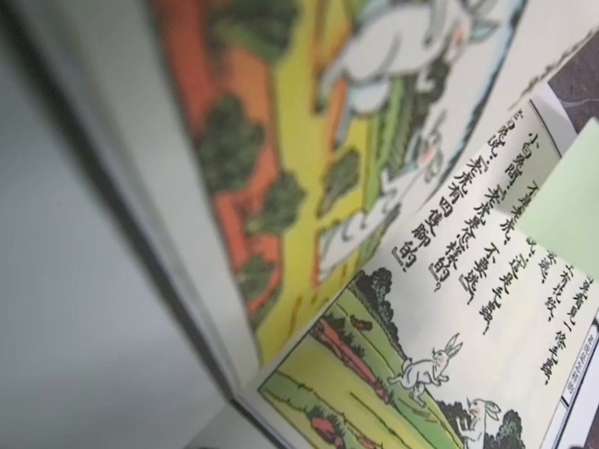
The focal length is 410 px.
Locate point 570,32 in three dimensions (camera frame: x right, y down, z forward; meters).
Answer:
(0.064, -0.043, 0.085)

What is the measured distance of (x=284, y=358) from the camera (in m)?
0.115

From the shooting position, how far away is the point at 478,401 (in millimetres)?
139

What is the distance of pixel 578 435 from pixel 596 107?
157 millimetres

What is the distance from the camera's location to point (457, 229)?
5.63 inches

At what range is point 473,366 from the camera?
0.139 metres

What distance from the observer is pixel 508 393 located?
0.145 meters

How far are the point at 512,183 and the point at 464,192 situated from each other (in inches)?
1.17

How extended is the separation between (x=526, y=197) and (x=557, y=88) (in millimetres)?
63

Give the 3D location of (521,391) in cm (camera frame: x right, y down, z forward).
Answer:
(8.9, 6.3, 14.7)

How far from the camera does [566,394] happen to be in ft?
0.518

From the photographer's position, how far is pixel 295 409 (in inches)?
4.53

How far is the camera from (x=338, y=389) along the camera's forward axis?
120 millimetres

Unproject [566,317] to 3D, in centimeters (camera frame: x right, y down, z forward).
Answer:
(12.1, 4.0, 16.3)

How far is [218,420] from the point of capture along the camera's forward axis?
0.108 m
